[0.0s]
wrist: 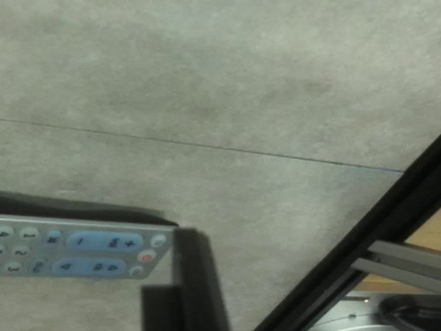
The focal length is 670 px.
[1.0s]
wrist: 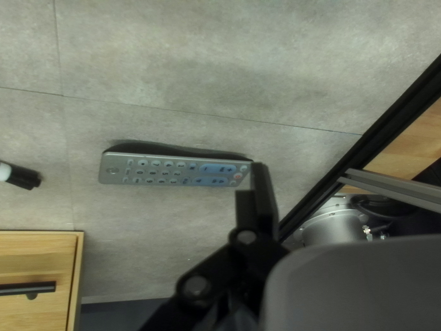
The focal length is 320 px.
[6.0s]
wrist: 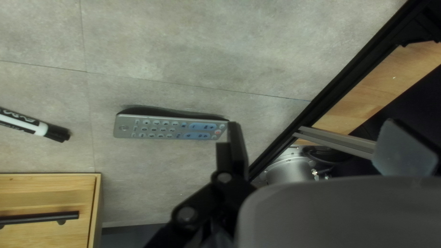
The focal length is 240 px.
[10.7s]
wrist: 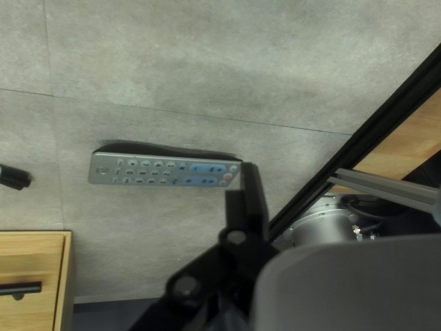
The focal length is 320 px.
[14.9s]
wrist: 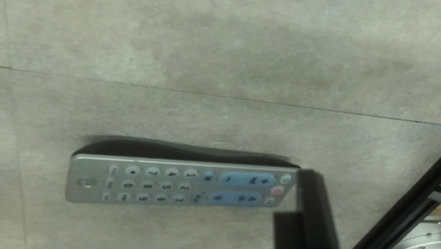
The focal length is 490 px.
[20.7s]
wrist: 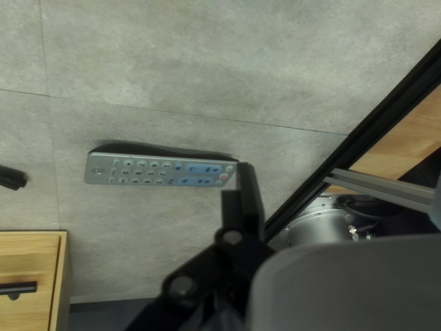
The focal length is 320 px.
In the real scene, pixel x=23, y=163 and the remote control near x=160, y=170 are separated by 13 cm, point to point.
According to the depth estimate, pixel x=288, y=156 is 38 cm from the camera.
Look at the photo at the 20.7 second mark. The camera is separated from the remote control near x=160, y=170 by 32 cm.
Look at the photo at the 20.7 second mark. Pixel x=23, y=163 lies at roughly 32 cm from the camera.
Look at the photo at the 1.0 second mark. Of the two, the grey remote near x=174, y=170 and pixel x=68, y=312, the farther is pixel x=68, y=312.
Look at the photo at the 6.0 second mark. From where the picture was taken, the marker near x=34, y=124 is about 30 cm away.
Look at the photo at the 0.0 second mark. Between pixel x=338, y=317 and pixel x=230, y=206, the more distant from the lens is pixel x=338, y=317.
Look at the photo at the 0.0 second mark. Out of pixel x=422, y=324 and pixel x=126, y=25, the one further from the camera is pixel x=422, y=324.
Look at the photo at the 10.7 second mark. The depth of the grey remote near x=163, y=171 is 33 cm.
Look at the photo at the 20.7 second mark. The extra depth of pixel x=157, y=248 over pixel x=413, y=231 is 9 cm.
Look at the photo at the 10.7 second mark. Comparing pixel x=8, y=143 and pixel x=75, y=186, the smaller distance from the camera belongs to pixel x=8, y=143.
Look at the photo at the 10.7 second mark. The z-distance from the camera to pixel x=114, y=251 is 53 cm.
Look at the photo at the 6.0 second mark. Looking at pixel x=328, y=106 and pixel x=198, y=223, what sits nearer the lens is pixel x=198, y=223.
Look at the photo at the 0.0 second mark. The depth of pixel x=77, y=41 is 27 cm.
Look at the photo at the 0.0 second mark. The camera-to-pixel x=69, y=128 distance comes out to 30 cm.
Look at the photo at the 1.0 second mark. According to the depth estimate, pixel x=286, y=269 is 8 cm from the camera.
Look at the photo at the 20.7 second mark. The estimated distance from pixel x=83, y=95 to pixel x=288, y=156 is 23 cm.
